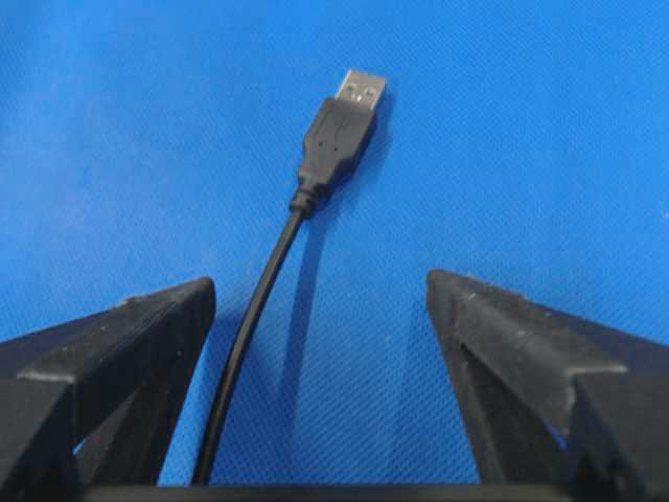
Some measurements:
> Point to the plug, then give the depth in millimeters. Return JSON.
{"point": [341, 131], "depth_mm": 176}
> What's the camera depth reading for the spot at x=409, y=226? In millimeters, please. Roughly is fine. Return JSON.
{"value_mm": 175}
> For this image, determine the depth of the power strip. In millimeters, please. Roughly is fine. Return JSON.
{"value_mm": null}
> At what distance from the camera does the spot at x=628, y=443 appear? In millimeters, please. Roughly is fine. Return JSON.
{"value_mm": 79}
